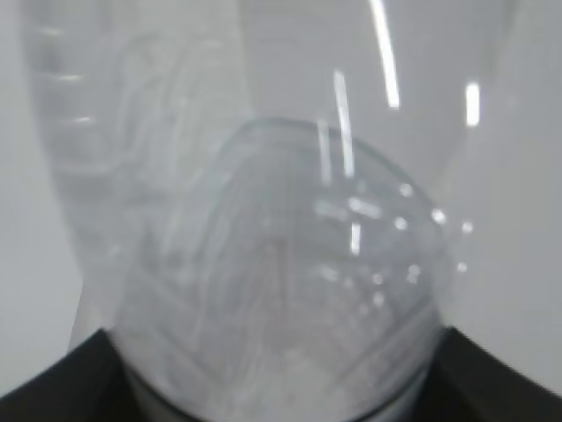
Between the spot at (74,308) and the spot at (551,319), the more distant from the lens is the spot at (74,308).
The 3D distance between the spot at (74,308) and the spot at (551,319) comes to 46.1 centimetres.
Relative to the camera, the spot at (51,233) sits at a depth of 48.0 centimetres.
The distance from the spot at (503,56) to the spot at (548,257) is 17.4 centimetres.
